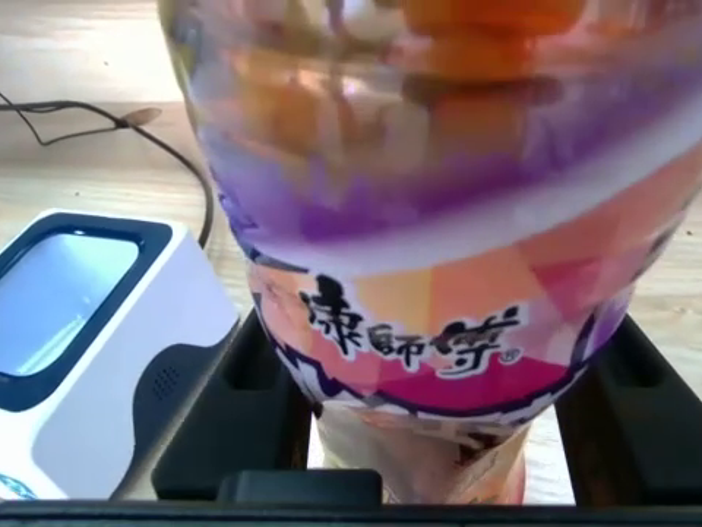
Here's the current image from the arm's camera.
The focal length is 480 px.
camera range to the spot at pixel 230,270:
286mm
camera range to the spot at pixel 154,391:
186mm
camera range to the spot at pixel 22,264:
205mm
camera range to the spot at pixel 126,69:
497mm
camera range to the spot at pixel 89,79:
528mm
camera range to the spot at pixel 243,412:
79mm
